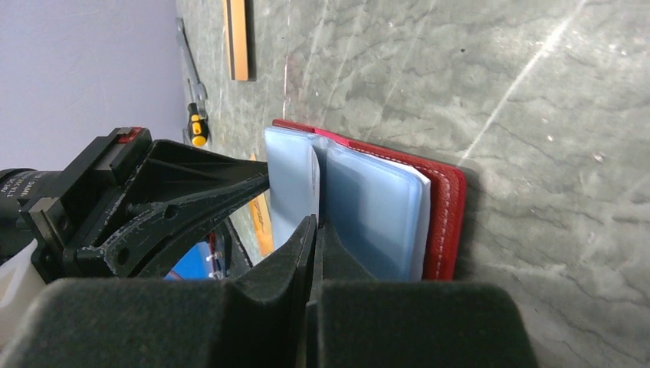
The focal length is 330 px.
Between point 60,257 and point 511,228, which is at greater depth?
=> point 60,257
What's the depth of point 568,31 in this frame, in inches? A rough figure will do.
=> 3
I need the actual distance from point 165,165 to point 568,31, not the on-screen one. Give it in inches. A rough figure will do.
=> 8
